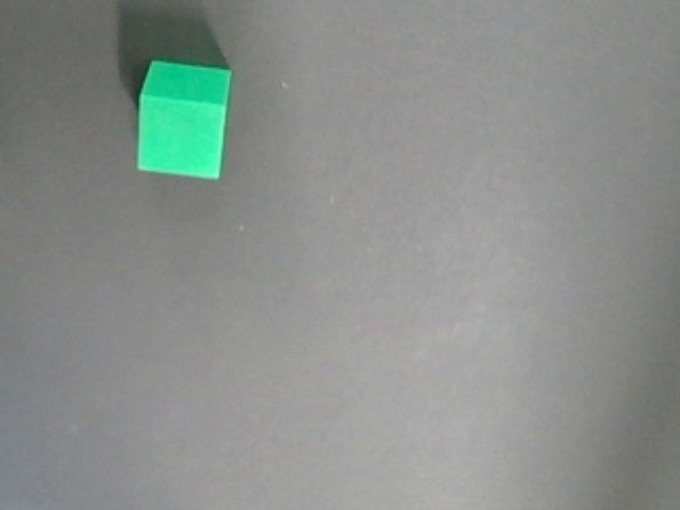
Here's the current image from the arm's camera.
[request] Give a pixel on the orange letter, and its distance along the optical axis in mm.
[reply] I don't see any orange letter in this image.
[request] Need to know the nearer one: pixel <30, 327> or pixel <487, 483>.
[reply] Pixel <30, 327> is closer.
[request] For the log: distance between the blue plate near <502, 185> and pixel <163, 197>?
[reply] This photo doesn't show any blue plate.
